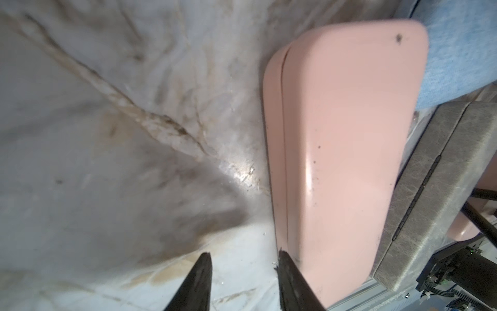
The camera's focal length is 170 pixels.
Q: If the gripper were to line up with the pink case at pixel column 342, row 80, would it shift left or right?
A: Confirmed: right.
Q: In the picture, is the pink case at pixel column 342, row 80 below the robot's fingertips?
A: No.
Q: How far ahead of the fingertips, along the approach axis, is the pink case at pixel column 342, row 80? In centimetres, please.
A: Looks like 0.7 centimetres.
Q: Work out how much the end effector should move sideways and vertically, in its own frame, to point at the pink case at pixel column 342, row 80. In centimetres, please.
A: Move 3.6 centimetres to the right and 8.4 centimetres up.
